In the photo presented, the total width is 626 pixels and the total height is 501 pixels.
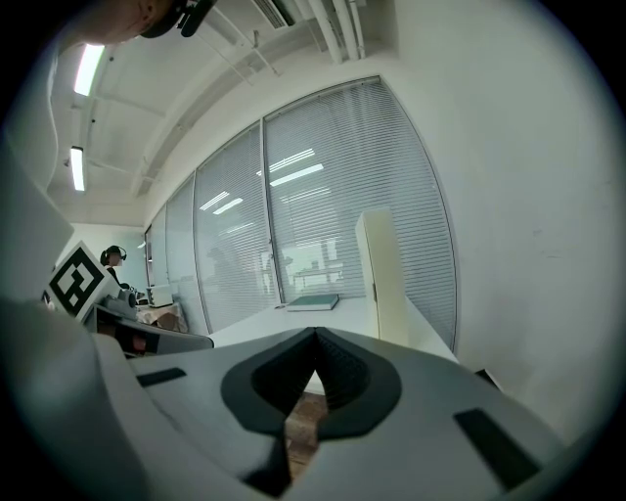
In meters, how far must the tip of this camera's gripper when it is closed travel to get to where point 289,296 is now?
0.950

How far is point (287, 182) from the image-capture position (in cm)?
101.0

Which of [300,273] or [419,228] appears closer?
[419,228]

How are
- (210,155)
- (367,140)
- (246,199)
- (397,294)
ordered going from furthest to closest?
(210,155), (246,199), (367,140), (397,294)

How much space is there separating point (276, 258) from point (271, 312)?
37.4 centimetres

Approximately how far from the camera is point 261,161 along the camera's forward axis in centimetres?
106.5

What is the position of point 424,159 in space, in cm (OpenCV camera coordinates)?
(65.4, -54.7, 68.2)

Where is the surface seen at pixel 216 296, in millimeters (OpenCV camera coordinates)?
(-1020, 475, 1351)

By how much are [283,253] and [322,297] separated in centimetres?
40.7

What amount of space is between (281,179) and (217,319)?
1558 millimetres

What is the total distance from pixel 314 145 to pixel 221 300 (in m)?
1.622

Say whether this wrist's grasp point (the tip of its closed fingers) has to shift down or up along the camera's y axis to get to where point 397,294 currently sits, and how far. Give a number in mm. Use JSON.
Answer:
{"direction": "down", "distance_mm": 30}

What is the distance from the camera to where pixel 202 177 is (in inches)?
58.41

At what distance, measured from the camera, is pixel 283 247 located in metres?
1.018

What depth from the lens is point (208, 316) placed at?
1448mm

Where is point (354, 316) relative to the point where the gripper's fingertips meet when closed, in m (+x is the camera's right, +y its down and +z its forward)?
(0.174, 0.218, 0.471)

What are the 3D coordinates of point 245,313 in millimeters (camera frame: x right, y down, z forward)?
(-613, 550, 1186)

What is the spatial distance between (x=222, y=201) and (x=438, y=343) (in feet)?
5.735

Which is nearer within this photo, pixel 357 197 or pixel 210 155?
pixel 357 197

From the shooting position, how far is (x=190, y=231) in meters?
1.553

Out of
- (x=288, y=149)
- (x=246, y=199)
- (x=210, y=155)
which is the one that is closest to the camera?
(x=288, y=149)

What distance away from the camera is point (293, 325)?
0.589m

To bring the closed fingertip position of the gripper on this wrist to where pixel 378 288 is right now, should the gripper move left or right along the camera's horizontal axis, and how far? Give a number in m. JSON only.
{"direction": "right", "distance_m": 0.129}

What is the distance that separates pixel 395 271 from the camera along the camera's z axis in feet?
0.865

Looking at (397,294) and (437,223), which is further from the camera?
(437,223)

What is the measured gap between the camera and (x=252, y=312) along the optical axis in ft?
3.762

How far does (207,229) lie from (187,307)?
4.277 ft
